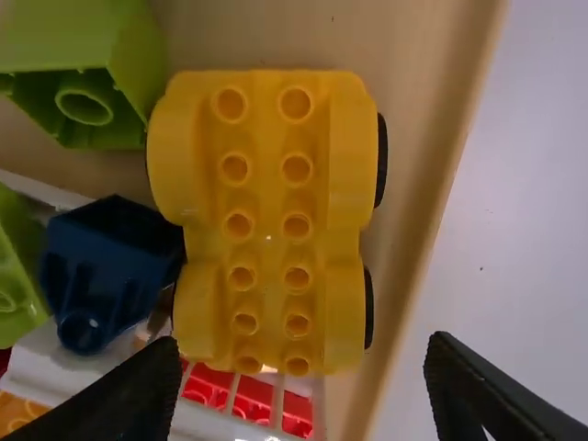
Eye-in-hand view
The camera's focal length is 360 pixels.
* **the surface at (x=533, y=202) depth value:** 0.119 m
* **depth reading for the wooden tray @ (x=451, y=138):** 0.110 m
* **closer to viewer the surface at (x=553, y=37) vs the surface at (x=150, y=203):** The surface at (x=553, y=37)
* **range delta the surface at (x=20, y=72) minus the surface at (x=111, y=424):** 0.023 m
* **the surface at (x=469, y=325) vs the surface at (x=313, y=124) farther:** The surface at (x=469, y=325)
